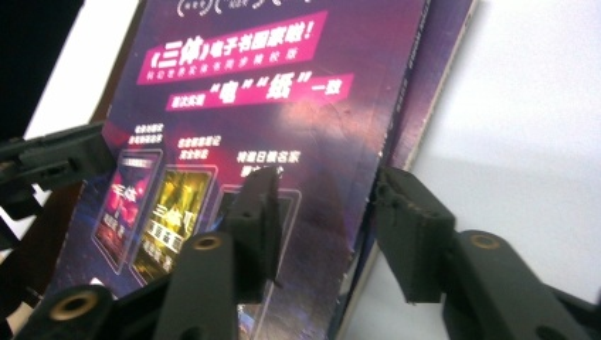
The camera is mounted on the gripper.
From this vantage point, how far off is pixel (x=448, y=176)?
A) 19.4 centimeters
B) 9.7 centimeters
C) 38.7 centimeters
B)
From this vantage point, how far off is pixel (x=536, y=155)?
A) 18.8 centimeters
B) 9.2 centimeters
B)
From this vantage point, how far off is pixel (x=142, y=111)?
A) 9.6 centimeters
B) 18.2 centimeters
C) 34.6 centimeters
D) 65.7 centimeters
B)
From this vantage point, how far off is pixel (x=216, y=259)?
A) 4.2 centimeters
B) 6.5 centimeters
B)
From this vantage point, how far off is pixel (x=373, y=14)?
A) 11.8 centimeters
B) 19.1 centimeters
C) 7.3 centimeters
A)
From this vantage point, how far off is pixel (x=545, y=72)?
A) 17.7 centimeters
B) 9.4 centimeters
B)
Depth estimate for pixel (x=433, y=132), please.
A) 16.2 centimeters
B) 9.8 centimeters
B)
